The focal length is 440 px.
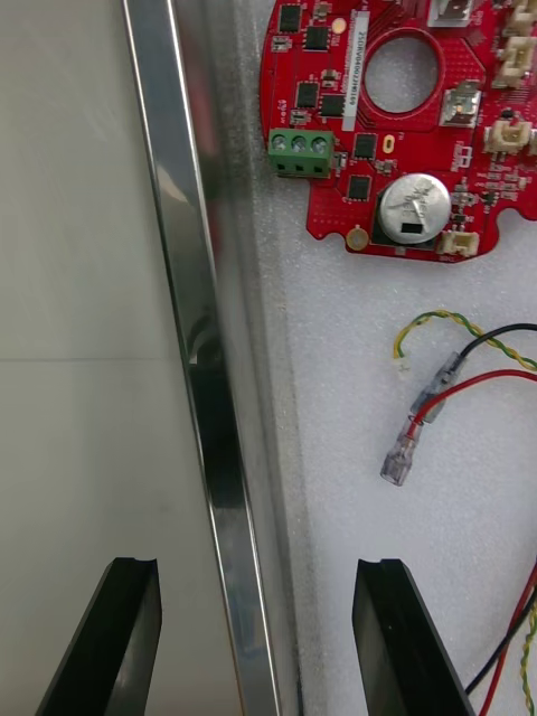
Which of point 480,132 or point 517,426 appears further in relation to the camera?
point 517,426

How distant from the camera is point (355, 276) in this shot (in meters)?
0.13

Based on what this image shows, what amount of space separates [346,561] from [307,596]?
20 mm

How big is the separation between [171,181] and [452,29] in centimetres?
7.9

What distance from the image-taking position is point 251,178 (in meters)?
0.13

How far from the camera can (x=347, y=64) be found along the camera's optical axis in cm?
11.4

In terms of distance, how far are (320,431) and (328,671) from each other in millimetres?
97

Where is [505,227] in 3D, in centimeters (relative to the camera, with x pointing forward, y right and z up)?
(12.7, 7.2, 3.8)

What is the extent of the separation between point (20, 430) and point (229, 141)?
0.384 ft

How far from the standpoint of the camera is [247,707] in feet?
0.45

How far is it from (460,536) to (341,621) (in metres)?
0.05

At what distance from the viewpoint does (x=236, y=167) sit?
12.3 centimetres

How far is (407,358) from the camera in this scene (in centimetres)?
13.7

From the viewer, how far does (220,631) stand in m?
0.17

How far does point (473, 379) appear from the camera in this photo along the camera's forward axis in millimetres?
133

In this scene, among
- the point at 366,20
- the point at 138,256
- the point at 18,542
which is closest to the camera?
the point at 366,20

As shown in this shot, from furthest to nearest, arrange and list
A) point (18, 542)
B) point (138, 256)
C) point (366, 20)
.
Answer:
point (18, 542)
point (138, 256)
point (366, 20)

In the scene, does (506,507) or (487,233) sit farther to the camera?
(506,507)

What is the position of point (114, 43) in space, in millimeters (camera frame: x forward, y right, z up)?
(123, -41, 89)

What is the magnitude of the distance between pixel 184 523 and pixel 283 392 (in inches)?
2.45

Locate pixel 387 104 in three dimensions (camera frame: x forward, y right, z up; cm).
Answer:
(11.6, 3.4, 6.7)

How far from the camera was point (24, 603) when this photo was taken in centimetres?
16.7

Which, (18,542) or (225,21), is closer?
(225,21)
